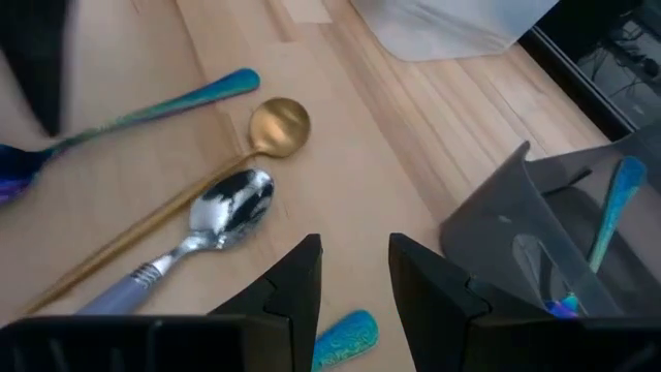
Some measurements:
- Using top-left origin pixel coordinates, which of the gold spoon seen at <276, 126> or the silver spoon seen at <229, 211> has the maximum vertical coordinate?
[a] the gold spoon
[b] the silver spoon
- b
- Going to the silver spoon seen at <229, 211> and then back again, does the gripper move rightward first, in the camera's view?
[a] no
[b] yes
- a
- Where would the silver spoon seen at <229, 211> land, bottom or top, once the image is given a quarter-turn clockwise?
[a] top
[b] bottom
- a
